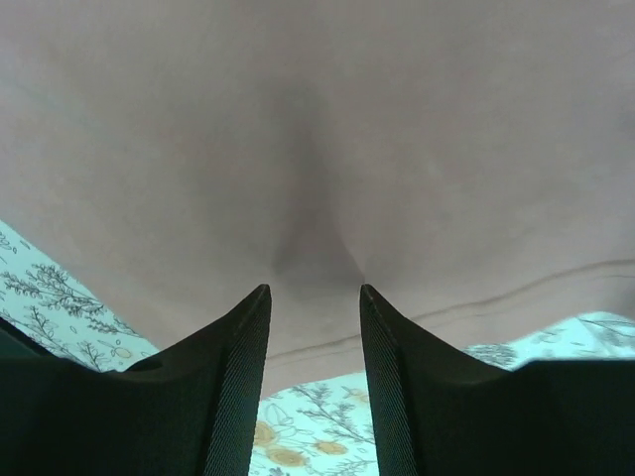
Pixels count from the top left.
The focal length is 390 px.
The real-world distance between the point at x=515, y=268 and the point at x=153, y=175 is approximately 137 millimetres.
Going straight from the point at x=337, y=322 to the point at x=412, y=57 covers 113 millimetres.
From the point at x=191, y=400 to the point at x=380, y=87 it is 94 millimetres.
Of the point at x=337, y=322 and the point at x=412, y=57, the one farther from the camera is the point at x=337, y=322.
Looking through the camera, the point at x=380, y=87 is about 111 millimetres away.
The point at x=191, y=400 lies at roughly 58 millimetres from the camera.
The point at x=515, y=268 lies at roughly 145 millimetres from the camera.
